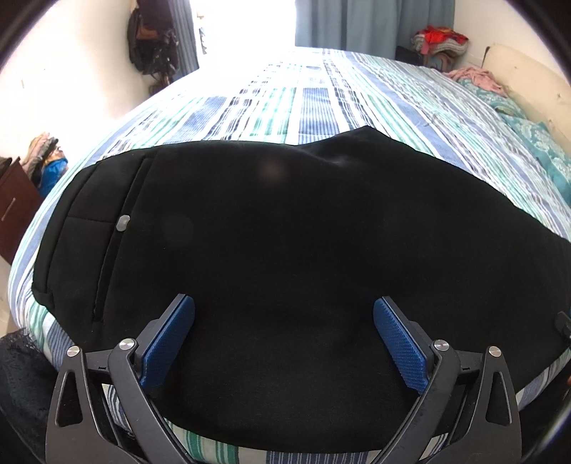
Query: I need the depth offset of the spot at (439, 102) relative to the small button seen at (123, 223), please.
Result: The spot at (439, 102) is 14.3 inches farther back.
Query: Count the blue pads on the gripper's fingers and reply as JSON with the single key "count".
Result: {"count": 2}
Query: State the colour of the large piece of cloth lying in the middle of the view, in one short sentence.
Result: The large cloth is black.
Query: What's the depth to the spot at (445, 170)?
Result: I'd say 6.2 inches.
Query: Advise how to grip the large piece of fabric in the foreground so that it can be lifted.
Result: Pinch a fold or edge firmly.
